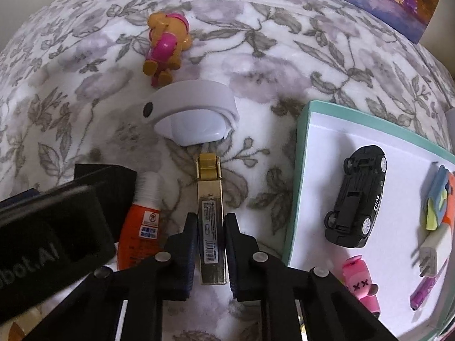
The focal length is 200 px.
Tell me if the slim gold lighter located at [211, 241] would slide into a 3 centimetres opening without touching the sides. Return a boolean. True
How far off is the slim gold lighter located at [211, 241] from whoever took this picture? No need to be exact. Answer in a sentence. Seen from the camera, the slim gold lighter located at [211, 241] lies at a depth of 11 centimetres.
Of the pink-and-tan toy dog located at [169, 36] and the black toy car located at [350, 222], which lies nearer to the camera? Answer in a sentence. Of the two, the pink-and-tan toy dog located at [169, 36] and the black toy car located at [350, 222], the one nearest the camera is the black toy car.
